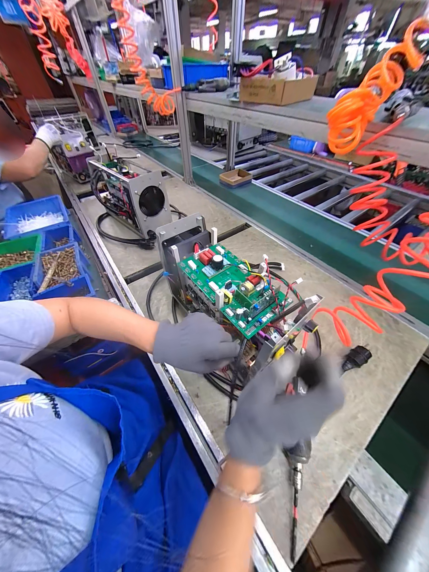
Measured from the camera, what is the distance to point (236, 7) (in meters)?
0.821

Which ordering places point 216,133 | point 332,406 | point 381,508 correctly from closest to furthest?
point 332,406 < point 381,508 < point 216,133

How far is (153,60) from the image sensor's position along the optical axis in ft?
3.715

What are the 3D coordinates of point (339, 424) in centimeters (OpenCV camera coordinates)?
(26.5, 29.3, 38.4)

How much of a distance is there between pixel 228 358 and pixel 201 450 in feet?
0.747

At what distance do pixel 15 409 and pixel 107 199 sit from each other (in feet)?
3.035

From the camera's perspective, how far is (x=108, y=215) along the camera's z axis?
0.916 metres

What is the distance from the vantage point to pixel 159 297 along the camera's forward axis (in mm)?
596

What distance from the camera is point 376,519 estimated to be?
0.454 m

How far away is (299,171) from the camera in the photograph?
1.456 meters

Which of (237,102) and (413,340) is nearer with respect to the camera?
(413,340)

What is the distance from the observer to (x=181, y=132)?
41.86 inches

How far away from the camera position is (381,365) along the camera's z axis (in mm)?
460

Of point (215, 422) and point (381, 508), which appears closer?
point (215, 422)

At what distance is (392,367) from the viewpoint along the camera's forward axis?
455 millimetres

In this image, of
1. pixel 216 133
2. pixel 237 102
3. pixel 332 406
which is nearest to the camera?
pixel 332 406

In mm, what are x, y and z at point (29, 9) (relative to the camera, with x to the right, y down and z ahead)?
(-1381, -2065, 1356)

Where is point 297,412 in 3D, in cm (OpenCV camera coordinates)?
(8.4, 12.7, 18.3)

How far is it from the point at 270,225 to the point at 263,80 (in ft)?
1.637

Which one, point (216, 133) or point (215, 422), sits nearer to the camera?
point (215, 422)

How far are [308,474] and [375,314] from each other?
46.2cm

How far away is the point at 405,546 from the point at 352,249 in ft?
2.707
